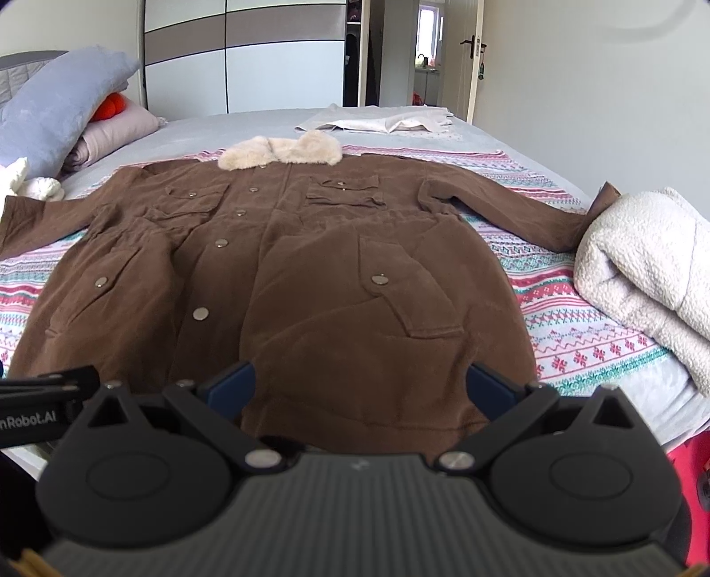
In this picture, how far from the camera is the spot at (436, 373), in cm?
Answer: It's roughly 22.7 centimeters from the lens.
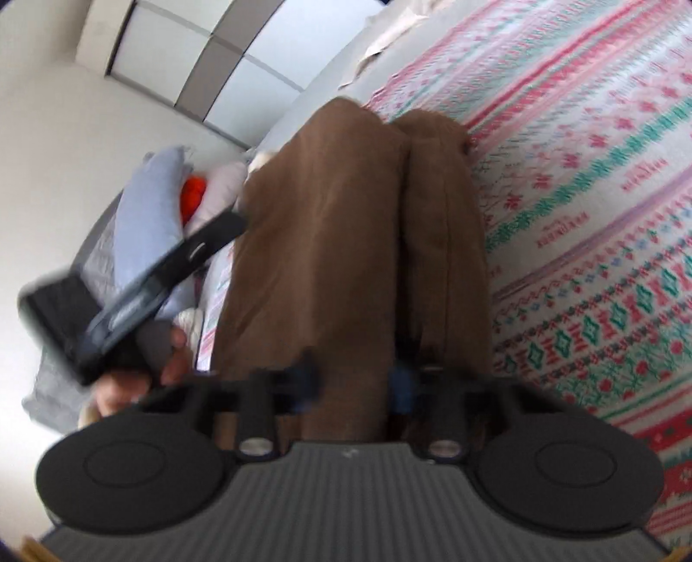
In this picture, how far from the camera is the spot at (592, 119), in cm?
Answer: It's roughly 17.0 centimeters from the lens.
